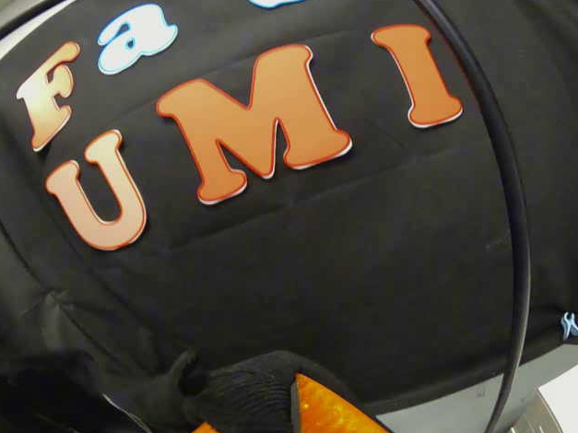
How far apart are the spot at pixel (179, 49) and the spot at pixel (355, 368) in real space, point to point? About 1.174 m, straight-line.
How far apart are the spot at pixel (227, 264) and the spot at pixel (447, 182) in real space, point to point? About 0.597 m, straight-line.
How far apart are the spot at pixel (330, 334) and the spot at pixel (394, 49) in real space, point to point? About 0.889 m, straight-line.
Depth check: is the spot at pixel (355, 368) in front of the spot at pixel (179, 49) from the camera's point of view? No.
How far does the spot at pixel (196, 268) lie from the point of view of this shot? Roughly 0.714 m.
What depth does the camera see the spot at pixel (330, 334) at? 0.785 m, roughly.
